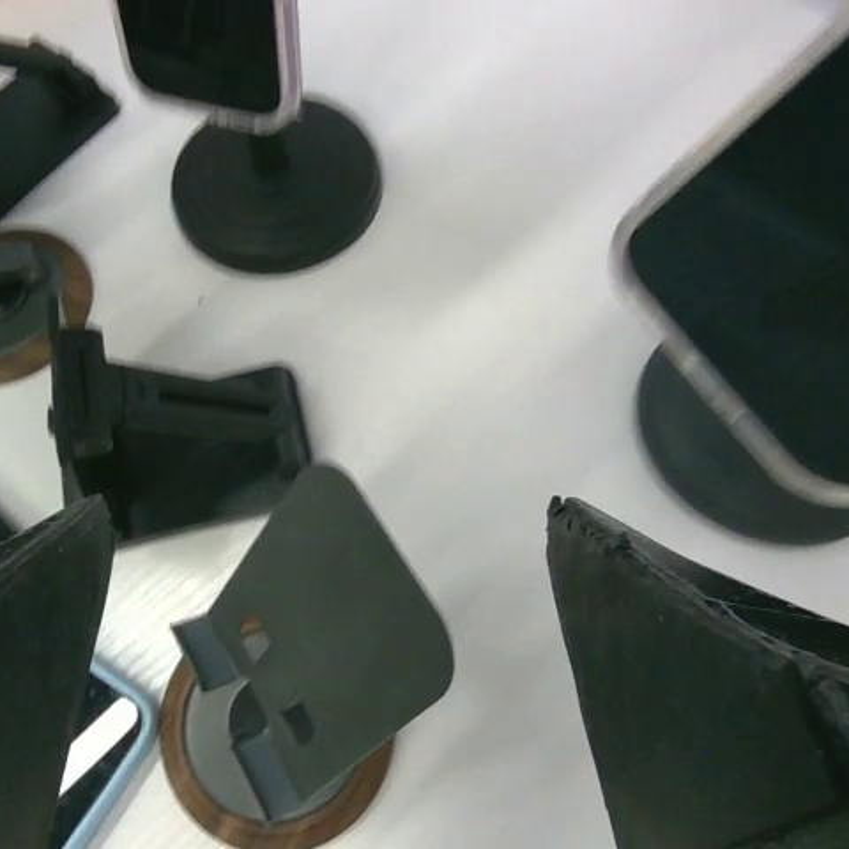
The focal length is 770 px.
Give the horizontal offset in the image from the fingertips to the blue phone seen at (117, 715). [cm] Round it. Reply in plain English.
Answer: In the left-right direction, the blue phone seen at (117, 715) is displaced from the claw by 9 cm left.
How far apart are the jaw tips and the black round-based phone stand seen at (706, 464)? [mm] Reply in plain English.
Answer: The distance from the fingertips to the black round-based phone stand seen at (706, 464) is 228 mm.
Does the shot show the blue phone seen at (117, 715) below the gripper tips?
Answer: Yes.
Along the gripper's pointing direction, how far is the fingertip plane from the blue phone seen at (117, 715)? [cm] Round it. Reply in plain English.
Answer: Looking down the gripper's axis, the fingertips are behind the blue phone seen at (117, 715) by 2 cm.
